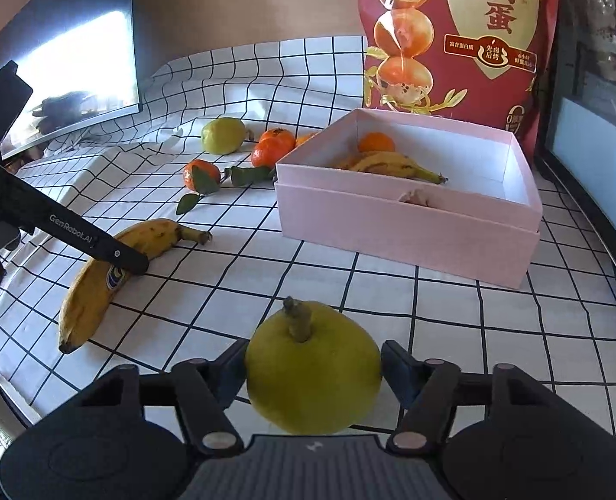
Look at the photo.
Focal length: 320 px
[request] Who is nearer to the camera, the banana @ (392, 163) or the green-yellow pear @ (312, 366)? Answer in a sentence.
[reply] Out of the banana @ (392, 163) and the green-yellow pear @ (312, 366), closest to the camera is the green-yellow pear.
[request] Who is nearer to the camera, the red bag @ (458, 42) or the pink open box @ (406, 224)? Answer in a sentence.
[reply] Out of the red bag @ (458, 42) and the pink open box @ (406, 224), closest to the camera is the pink open box.
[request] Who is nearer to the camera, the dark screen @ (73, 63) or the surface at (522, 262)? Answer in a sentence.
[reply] Out of the dark screen @ (73, 63) and the surface at (522, 262), closest to the camera is the surface at (522, 262).
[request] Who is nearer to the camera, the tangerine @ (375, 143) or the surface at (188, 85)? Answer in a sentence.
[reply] Out of the tangerine @ (375, 143) and the surface at (188, 85), closest to the camera is the tangerine @ (375, 143).
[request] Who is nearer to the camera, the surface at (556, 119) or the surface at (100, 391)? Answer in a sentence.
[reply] Out of the surface at (556, 119) and the surface at (100, 391), closest to the camera is the surface at (100, 391).
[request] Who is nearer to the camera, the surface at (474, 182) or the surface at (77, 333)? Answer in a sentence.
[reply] Out of the surface at (474, 182) and the surface at (77, 333), closest to the camera is the surface at (77, 333).
